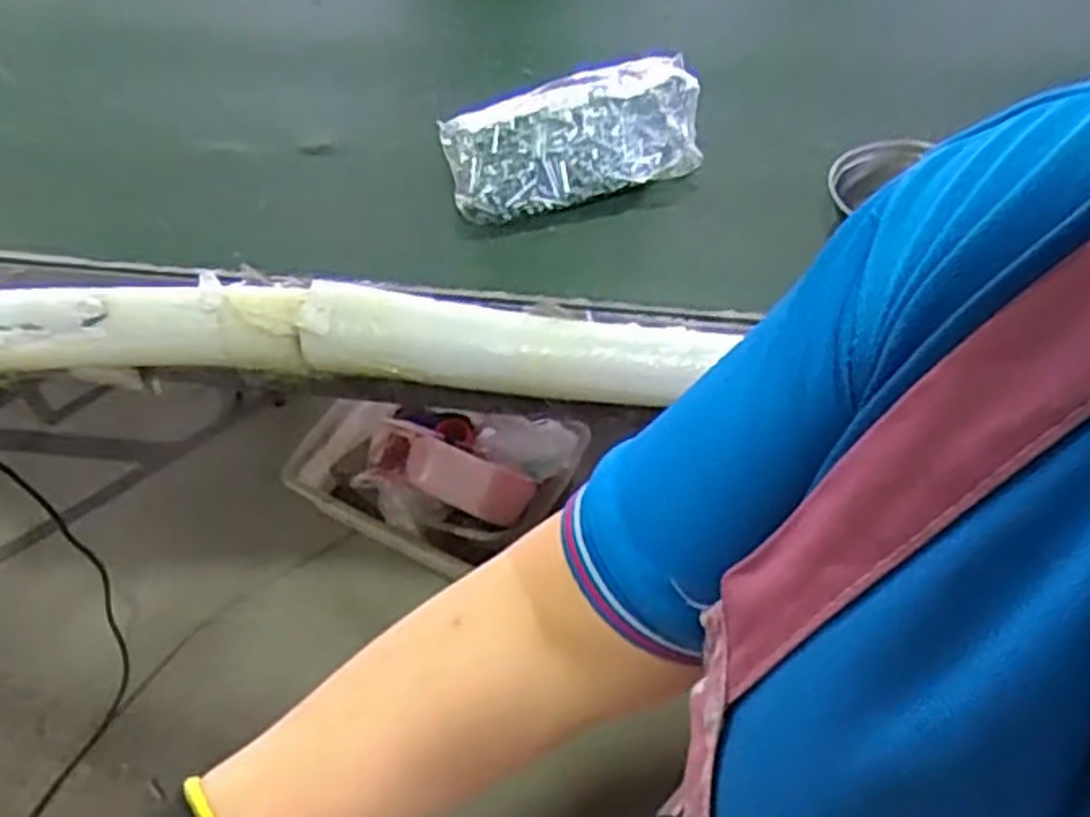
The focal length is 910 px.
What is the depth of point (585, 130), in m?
0.911
